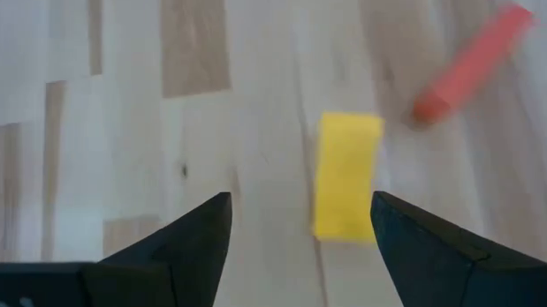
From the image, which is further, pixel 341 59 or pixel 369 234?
pixel 341 59

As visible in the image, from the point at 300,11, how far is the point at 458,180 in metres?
0.140

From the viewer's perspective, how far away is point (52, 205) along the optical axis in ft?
0.612

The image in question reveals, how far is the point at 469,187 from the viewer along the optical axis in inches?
6.12

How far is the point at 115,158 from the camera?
0.186 meters

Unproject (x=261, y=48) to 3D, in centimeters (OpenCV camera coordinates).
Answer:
(-0.8, -6.8, 18.6)

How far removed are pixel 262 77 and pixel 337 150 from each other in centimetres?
7.2

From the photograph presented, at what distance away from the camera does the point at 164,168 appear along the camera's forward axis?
0.593 feet

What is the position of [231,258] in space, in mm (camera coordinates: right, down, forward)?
(-25, 61, 166)

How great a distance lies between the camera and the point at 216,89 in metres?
0.186

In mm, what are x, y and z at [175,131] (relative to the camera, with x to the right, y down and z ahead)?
(-63, -14, 184)

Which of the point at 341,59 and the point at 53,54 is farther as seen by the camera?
the point at 53,54

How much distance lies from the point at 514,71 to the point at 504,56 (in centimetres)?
1.1

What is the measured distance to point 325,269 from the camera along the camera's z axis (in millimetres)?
158

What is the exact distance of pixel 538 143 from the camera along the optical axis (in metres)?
0.155

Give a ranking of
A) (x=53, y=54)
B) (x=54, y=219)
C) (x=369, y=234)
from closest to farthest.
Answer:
(x=369, y=234) → (x=54, y=219) → (x=53, y=54)

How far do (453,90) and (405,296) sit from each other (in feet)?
0.336

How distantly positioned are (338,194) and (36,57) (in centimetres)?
23.4

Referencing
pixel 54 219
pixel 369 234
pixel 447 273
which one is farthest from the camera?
pixel 54 219

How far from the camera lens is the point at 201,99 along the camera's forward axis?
0.610 feet

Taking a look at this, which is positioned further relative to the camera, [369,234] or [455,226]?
[369,234]

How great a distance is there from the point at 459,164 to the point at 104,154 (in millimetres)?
216

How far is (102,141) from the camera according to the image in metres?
0.190
